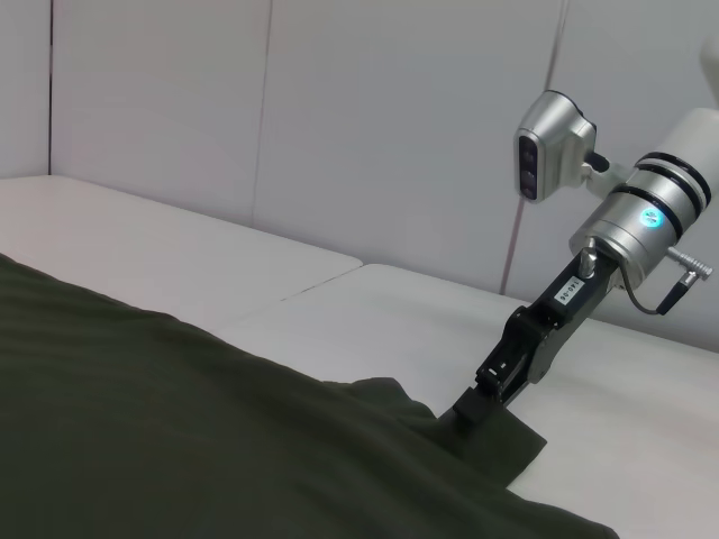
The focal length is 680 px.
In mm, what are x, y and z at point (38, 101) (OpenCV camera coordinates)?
(-495, -274, 1093)

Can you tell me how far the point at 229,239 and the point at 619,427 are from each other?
56.1 cm

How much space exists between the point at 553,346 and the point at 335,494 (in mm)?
200

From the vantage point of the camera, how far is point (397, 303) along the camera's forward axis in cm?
77.6

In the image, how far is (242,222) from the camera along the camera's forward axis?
3.355 feet

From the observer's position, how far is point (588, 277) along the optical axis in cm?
49.4

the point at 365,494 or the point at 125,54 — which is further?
the point at 125,54

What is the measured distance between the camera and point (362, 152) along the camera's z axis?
91.6 centimetres

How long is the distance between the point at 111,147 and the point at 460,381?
74.6cm

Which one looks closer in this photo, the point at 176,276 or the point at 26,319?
the point at 26,319

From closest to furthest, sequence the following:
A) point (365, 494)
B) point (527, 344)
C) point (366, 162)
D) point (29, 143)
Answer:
point (365, 494)
point (527, 344)
point (366, 162)
point (29, 143)

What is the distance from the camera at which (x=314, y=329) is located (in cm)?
66.6

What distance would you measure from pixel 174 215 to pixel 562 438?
0.680m

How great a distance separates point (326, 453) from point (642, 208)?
291mm

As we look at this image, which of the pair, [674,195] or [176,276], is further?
[176,276]

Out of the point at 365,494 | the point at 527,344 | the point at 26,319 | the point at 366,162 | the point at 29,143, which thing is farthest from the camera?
the point at 29,143

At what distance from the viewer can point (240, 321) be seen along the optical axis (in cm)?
65.8

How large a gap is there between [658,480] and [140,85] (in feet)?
2.909

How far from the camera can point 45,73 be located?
109.4cm

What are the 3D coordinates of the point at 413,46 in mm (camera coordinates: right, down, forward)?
(77, -284, 857)

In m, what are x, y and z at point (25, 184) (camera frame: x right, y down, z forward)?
(-0.495, -0.136, 1.049)

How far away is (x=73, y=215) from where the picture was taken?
3.061ft

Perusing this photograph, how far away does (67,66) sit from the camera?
42.86 inches
